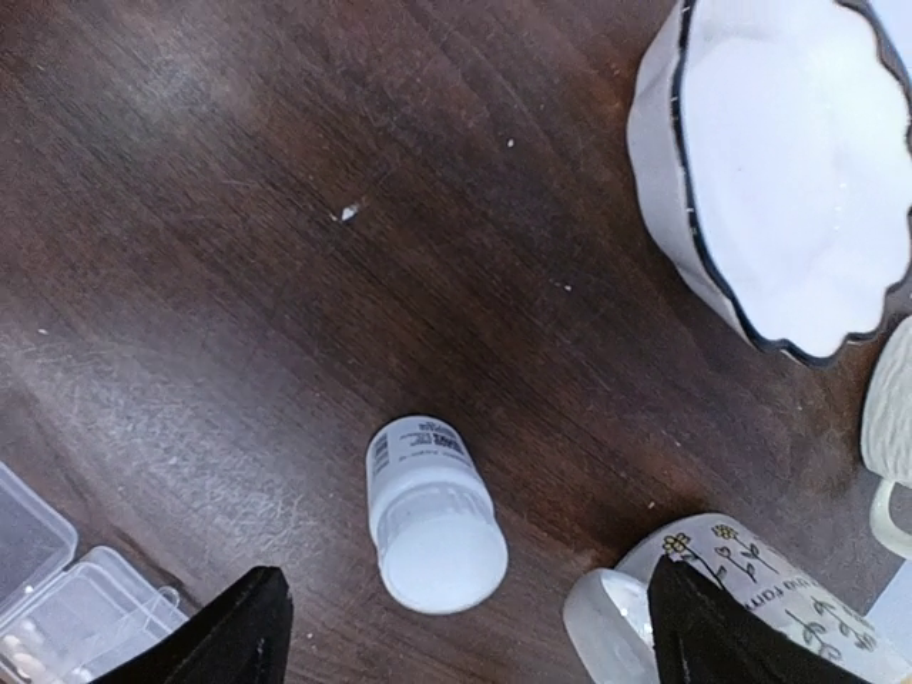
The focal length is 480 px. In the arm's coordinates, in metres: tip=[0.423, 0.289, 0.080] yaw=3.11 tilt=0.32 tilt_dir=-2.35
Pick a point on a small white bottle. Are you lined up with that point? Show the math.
Small white bottle: at (438, 537)
Where the gripper would land: (462, 575)
Gap right in the picture ≈ -0.005 m
Gap up in the picture ≈ 0.011 m
Picture right, in the arm's axes = (cos(yaw), sin(yaw)) = (cos(3.11), sin(3.11)) = (-1.000, 0.032)
Picture up, in the arm's axes = (-sin(yaw), cos(yaw)) = (-0.032, -1.000)
Move = gap right × picture right + gap up × picture up = -0.005 × (-1.000, 0.032) + 0.011 × (-0.032, -1.000) = (0.005, -0.011) m
New position = tip + move = (0.423, 0.289) + (0.005, -0.011) = (0.428, 0.278) m
Distance to move = √(0.005² + (-0.011)²) = 0.012 m
Lined up (within 0.02 m)? 0.012 < 0.02, so yes
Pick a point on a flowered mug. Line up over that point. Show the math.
Flowered mug: at (714, 542)
Where the gripper would land: (462, 575)
Gap right in the picture ≈ 0.106 m
Gap up in the picture ≈ -0.038 m, ignoring height (the point only appears above the landing spot because of the viewpoint)
Picture right, in the arm's axes = (cos(yaw), sin(yaw)) = (cos(3.11), sin(3.11)) = (-1.000, 0.032)
Picture up, in the arm's axes = (-sin(yaw), cos(yaw)) = (-0.032, -1.000)
Move = gap right × picture right + gap up × picture up = 0.106 × (-1.000, 0.032) + (-0.038) × (-0.032, -1.000) = (-0.105, 0.041) m
New position = tip + move = (0.423, 0.289) + (-0.105, 0.041) = (0.318, 0.330) m
Distance to move = √((-0.105)² + 0.041²) = 0.113 m
Lined up to begin with (within 0.02 m)? 0.113 ≥ 0.02, so no
